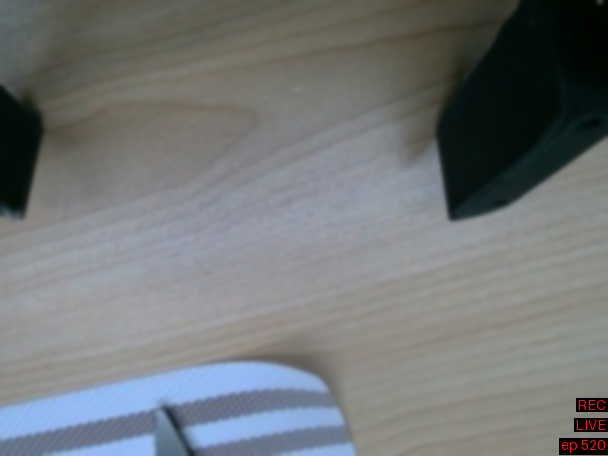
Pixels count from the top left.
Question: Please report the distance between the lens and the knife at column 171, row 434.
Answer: approx. 13.6 cm

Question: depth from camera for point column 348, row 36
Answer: approx. 9.0 cm

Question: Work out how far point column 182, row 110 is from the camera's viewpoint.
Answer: approx. 9.5 cm

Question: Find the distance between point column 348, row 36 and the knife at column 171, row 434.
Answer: approx. 13.2 cm

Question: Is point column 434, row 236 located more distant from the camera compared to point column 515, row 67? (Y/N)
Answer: Y

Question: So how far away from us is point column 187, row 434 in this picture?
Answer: approx. 14.1 cm

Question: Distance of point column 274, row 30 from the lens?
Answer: approx. 8.8 cm

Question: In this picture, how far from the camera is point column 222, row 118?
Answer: approx. 9.6 cm

